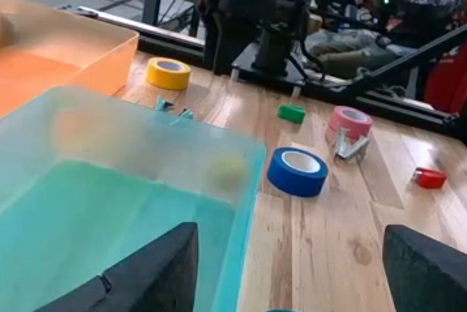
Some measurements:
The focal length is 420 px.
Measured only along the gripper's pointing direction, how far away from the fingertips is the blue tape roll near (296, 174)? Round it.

29 cm or so.

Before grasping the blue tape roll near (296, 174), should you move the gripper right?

Yes

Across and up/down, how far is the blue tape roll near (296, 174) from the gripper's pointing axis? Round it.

It's 3 cm to the right and 8 cm down.

